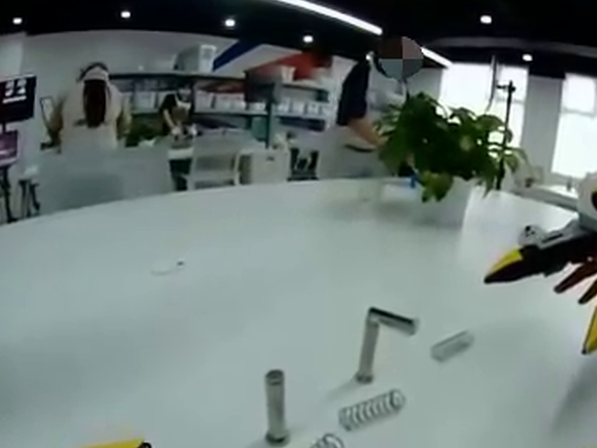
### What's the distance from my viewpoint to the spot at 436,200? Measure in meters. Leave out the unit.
0.846

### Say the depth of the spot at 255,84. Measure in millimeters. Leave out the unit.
3917

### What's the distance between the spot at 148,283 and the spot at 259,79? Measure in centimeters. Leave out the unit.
384.7

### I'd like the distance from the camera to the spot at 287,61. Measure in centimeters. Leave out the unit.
510.2

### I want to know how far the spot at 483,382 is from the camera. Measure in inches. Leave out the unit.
10.7

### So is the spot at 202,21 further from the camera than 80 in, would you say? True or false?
True

